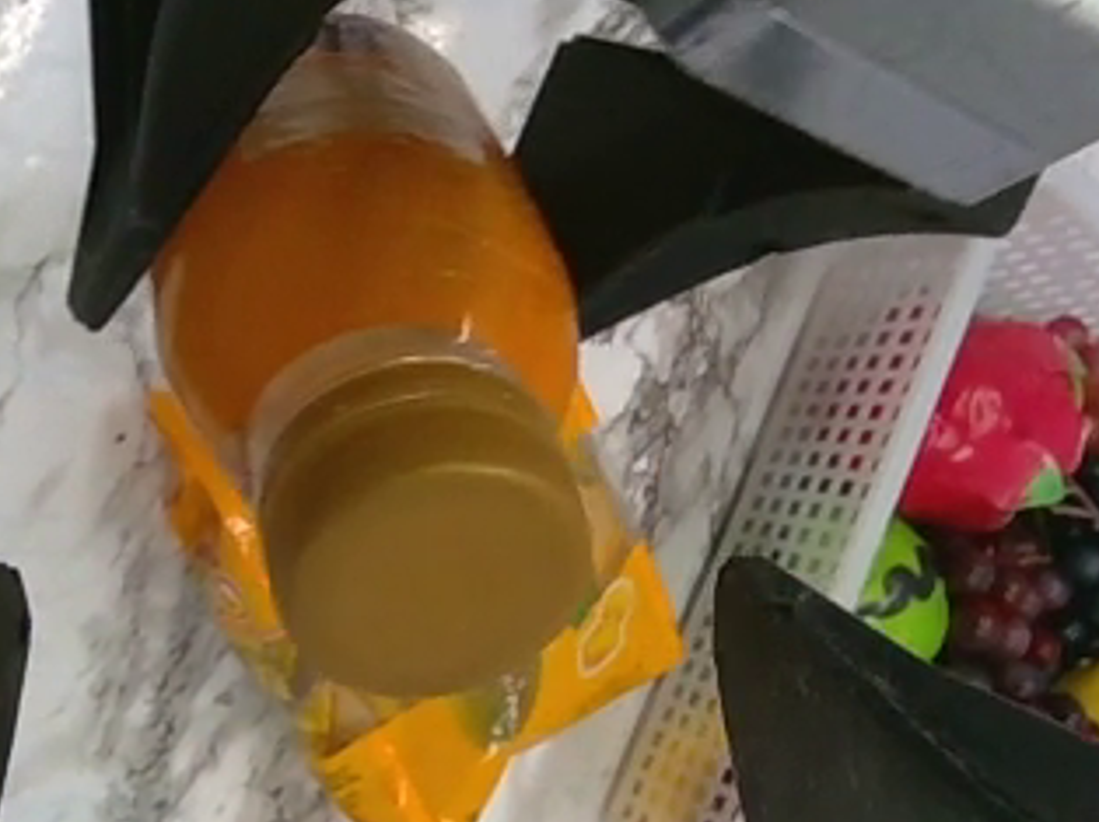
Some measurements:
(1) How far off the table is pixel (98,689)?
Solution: 0.0 centimeters
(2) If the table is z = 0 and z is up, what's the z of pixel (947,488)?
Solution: 8.0 centimeters
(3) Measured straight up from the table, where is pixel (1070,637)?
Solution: 7.6 centimeters
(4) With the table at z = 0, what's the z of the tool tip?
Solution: 30.0 centimeters
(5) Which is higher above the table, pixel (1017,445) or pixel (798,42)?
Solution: pixel (798,42)
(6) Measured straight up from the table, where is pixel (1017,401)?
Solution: 9.5 centimeters
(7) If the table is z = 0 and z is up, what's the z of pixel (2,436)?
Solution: 0.0 centimeters
